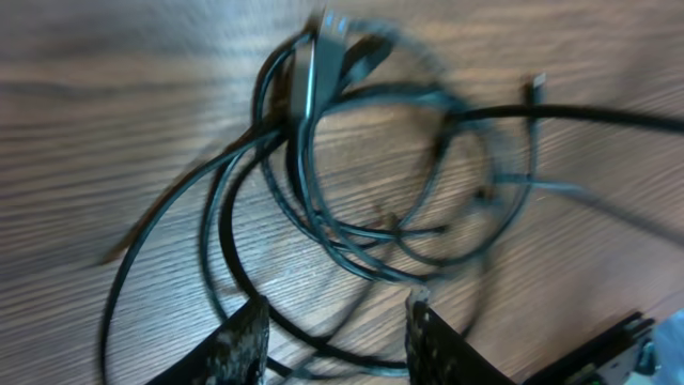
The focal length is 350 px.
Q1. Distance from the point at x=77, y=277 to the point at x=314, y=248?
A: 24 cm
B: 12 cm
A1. B

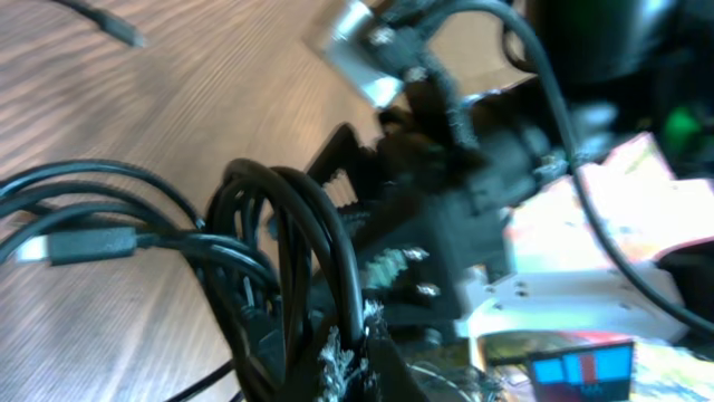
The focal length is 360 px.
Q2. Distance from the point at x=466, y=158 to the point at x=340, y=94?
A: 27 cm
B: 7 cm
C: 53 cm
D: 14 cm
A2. C

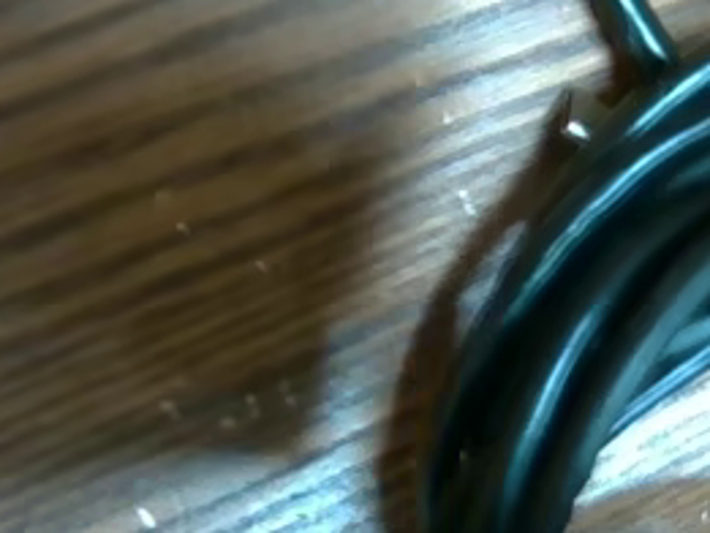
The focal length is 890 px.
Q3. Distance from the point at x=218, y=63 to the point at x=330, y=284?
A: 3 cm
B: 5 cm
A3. A

